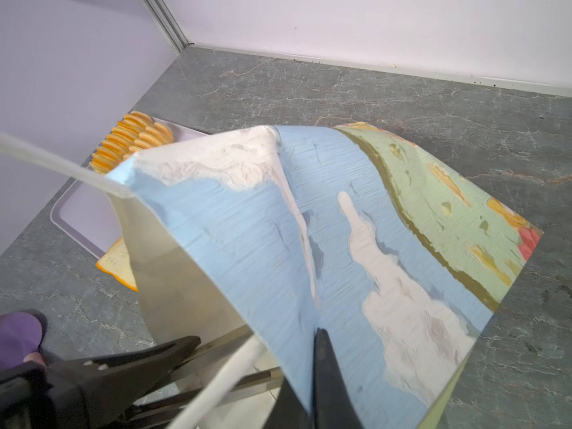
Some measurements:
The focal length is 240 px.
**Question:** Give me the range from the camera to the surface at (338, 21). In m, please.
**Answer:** 0.442m

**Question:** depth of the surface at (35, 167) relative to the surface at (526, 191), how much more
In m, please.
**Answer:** 0.275m

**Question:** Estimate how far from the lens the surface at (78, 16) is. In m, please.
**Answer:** 0.557m

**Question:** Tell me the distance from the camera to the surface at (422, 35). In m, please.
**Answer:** 0.381m

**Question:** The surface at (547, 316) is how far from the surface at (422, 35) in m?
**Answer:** 0.421m

